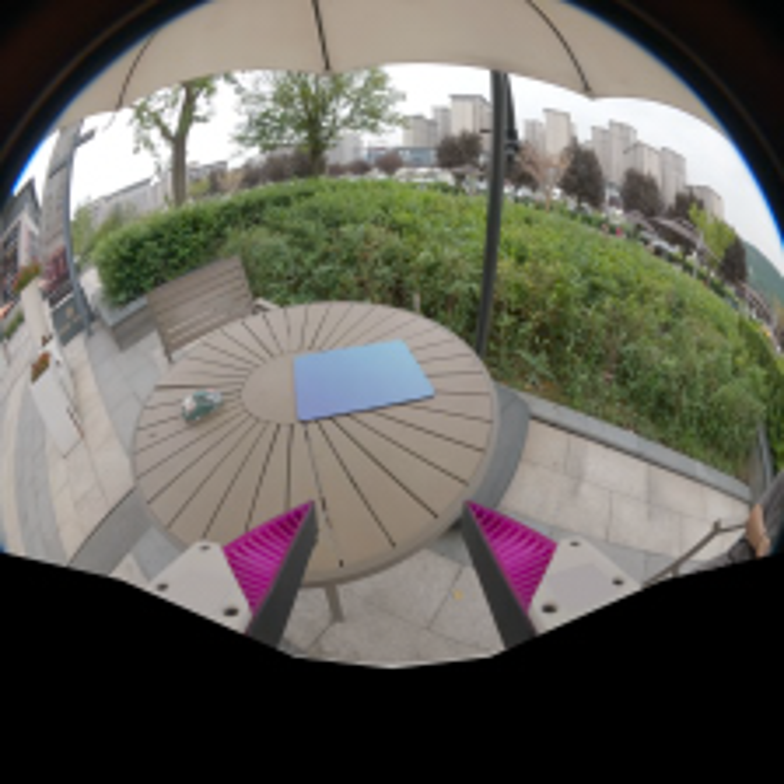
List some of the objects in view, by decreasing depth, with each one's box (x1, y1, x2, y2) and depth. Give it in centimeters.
brown wooden chair: [147, 259, 276, 360]; 110.7 cm
blue rectangular mat: [294, 340, 434, 420]; 62.9 cm
small crumpled packet: [182, 388, 224, 424]; 52.7 cm

